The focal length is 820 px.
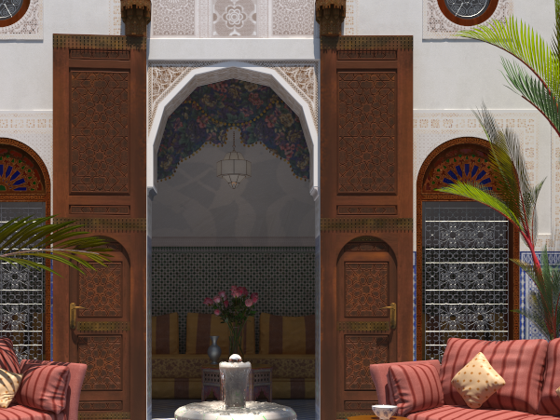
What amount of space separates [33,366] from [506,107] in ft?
10.8

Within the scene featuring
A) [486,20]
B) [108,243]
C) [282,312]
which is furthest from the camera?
[282,312]

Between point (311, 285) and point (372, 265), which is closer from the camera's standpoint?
point (372, 265)

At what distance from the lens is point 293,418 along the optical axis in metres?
2.60

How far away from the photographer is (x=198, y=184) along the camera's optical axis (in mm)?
7494

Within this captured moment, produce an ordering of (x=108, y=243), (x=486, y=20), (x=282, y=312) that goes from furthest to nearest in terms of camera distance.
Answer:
(x=282, y=312) > (x=486, y=20) > (x=108, y=243)

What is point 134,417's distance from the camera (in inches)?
193

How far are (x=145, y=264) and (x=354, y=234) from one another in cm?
131

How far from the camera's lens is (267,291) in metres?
7.41

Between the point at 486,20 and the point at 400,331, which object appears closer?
the point at 400,331

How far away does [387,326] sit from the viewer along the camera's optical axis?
5.07 m

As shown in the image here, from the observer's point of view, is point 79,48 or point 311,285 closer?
point 79,48

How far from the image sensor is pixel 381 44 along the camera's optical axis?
5270mm

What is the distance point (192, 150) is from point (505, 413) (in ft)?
8.73

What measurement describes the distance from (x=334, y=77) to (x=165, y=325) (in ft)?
9.62

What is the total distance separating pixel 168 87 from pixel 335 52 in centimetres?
106

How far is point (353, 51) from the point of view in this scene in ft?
17.3

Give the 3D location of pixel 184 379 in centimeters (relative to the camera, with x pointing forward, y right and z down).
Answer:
(661, -79, 140)

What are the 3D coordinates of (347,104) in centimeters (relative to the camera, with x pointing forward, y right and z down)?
(522, 41, -64)

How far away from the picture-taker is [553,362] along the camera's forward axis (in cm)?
394

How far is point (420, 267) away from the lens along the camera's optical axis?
204 inches

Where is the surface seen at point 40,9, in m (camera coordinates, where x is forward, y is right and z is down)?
(5.25, -1.51, -1.25)

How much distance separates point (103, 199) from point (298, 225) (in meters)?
2.77
